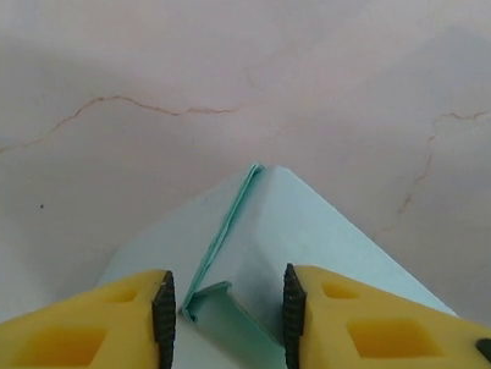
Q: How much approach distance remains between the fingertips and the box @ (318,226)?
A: approximately 1.9 cm
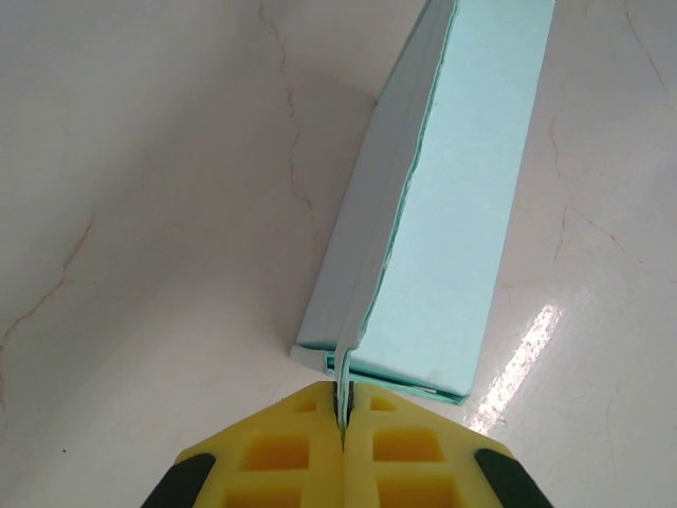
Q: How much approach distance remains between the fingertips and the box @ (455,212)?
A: approximately 4.8 cm
